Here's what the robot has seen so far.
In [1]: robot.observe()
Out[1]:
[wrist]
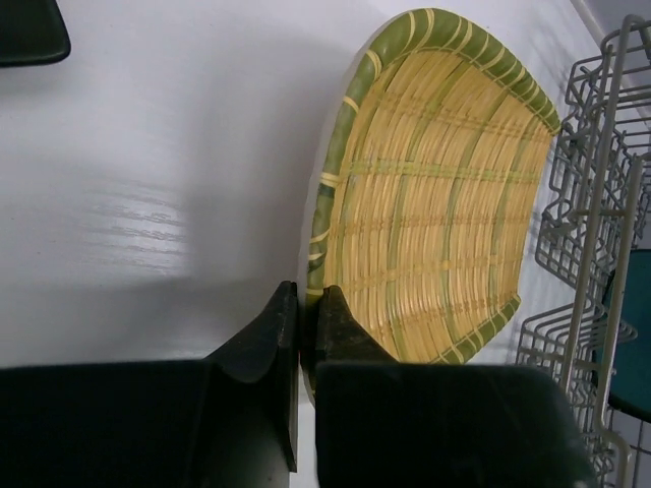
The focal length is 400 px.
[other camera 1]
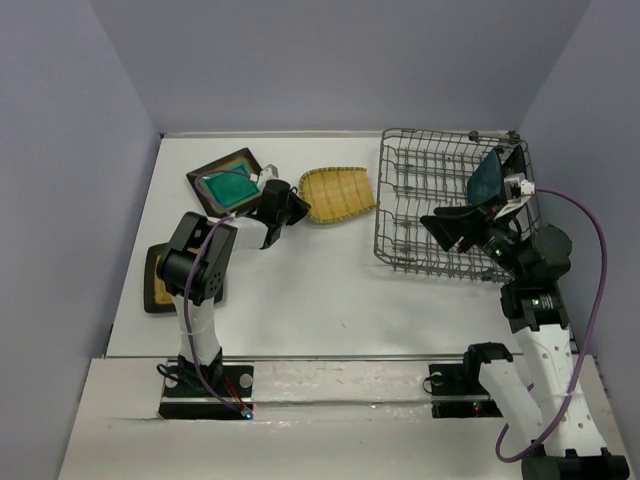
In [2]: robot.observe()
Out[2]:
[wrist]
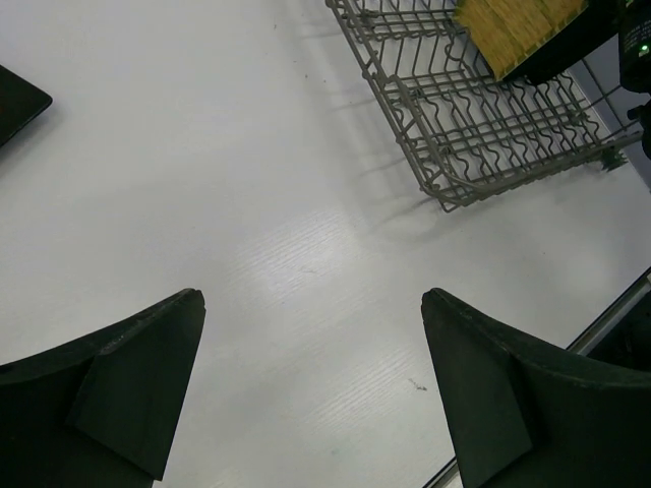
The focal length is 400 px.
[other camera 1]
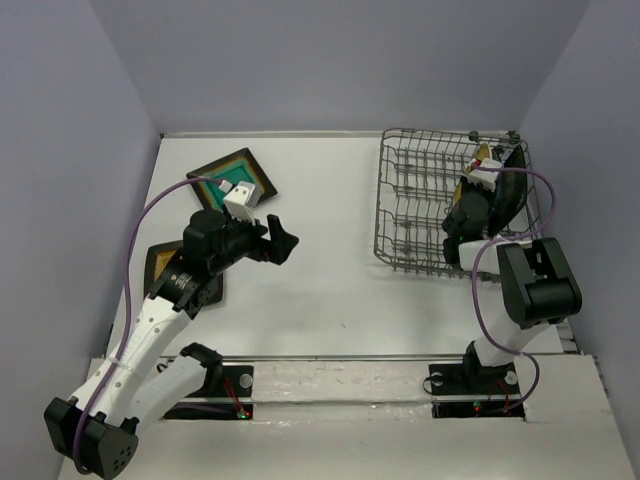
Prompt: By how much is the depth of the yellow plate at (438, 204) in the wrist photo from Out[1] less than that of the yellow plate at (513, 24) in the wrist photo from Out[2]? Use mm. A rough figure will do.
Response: 283

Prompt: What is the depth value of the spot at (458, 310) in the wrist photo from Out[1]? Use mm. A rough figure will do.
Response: 218

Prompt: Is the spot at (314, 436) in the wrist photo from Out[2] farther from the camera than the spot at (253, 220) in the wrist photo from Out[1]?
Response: Yes.

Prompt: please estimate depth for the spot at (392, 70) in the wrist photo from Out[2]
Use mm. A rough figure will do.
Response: 504

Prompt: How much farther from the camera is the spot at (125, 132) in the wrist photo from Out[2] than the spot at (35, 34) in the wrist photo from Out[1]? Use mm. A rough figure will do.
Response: 275

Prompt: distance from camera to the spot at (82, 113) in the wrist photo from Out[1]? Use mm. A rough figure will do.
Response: 119

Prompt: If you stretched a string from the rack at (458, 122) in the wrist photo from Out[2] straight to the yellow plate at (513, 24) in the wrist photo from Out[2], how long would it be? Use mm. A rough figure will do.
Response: 135

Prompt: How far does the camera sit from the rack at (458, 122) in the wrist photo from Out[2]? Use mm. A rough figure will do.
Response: 514

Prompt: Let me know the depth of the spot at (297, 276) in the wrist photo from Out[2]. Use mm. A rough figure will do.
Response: 382

